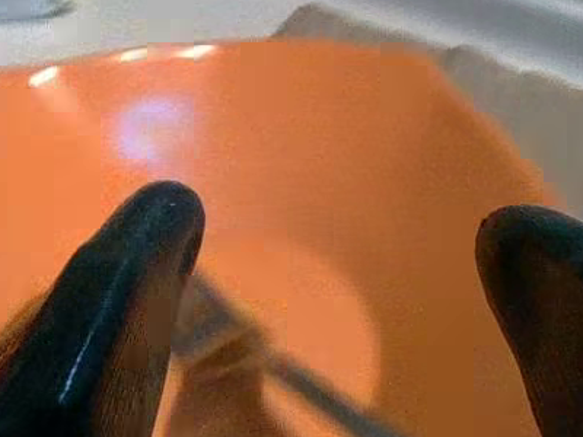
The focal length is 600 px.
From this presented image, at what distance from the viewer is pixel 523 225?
90 millimetres

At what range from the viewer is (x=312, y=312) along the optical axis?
0.665ft

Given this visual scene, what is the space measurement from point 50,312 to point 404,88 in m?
0.168

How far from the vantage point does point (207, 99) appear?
0.688 feet

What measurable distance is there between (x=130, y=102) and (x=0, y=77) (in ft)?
0.135

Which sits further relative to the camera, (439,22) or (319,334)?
(439,22)

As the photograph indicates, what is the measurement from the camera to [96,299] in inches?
2.67

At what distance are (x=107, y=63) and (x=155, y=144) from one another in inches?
1.27

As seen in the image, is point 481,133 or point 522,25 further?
point 522,25

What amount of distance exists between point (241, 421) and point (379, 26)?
235 mm

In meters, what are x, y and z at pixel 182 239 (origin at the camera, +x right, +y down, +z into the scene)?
(-0.017, 0.003, 0.095)

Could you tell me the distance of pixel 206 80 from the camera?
20.9cm

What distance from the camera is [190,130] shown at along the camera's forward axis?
20.9 centimetres

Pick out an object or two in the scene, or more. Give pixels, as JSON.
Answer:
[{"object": "thin metal utensil", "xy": [363, 423]}]

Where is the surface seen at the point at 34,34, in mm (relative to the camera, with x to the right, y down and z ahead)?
(-135, -97, 302)

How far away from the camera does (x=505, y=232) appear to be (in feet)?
0.305

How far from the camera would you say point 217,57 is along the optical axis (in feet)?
0.689

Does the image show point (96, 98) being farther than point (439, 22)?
No
